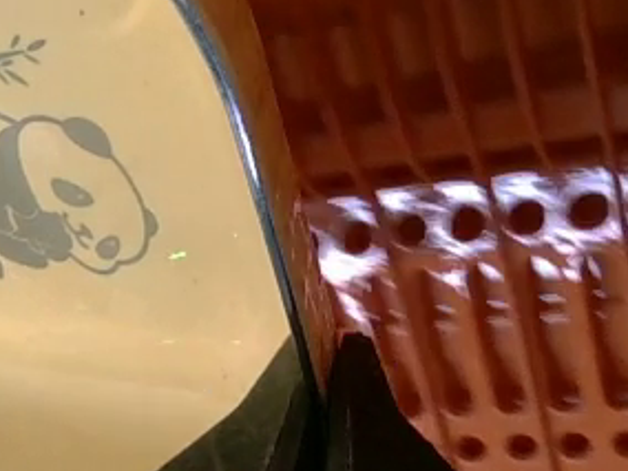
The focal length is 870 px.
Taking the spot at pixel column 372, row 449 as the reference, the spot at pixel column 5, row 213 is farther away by 8.6 centimetres.
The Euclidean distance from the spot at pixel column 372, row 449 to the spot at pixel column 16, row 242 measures 11.4 centimetres.
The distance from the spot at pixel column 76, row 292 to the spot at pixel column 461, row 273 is 10.0 centimetres.
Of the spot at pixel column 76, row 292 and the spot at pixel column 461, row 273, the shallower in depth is the spot at pixel column 76, row 292.
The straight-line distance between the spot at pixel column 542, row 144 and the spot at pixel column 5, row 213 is 12.1 centimetres.
